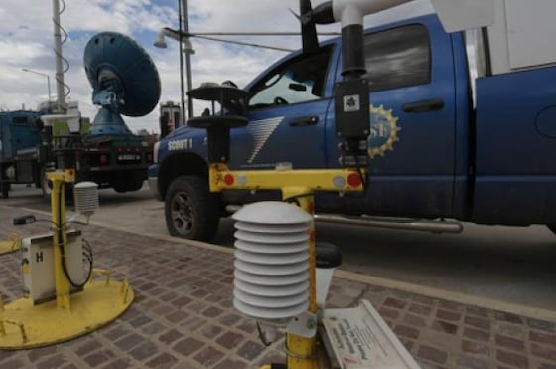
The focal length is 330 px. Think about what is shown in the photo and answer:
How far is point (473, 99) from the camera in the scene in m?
2.50

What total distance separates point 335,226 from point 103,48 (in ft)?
23.0

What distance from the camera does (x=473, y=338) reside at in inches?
74.1

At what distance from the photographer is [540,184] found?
7.67 feet

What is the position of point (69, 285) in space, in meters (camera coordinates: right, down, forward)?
(-1.45, 0.70, 2.23)

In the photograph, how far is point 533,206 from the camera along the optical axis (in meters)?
2.39

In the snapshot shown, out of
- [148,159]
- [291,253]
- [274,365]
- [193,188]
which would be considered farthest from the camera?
[148,159]

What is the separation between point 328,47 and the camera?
3.13 m

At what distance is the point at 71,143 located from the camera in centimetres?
229

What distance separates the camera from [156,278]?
2704mm

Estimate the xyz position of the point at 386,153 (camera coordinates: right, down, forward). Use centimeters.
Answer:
(87, -26, 274)

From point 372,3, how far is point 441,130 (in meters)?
1.74

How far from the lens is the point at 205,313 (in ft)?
7.01

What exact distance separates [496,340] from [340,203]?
59.3 inches

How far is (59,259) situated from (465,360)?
2.42 m

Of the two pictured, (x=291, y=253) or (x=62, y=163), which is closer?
(x=291, y=253)

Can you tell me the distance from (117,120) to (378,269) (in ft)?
24.1

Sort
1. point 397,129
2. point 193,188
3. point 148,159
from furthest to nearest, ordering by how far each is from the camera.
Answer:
point 148,159, point 193,188, point 397,129

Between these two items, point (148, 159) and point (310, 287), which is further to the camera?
point (148, 159)

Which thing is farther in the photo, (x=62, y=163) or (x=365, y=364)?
(x=62, y=163)

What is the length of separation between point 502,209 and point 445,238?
5.66 ft

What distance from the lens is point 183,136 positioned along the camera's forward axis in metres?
3.80

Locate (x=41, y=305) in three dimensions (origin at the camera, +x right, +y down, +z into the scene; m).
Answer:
(-1.64, 0.84, 2.23)
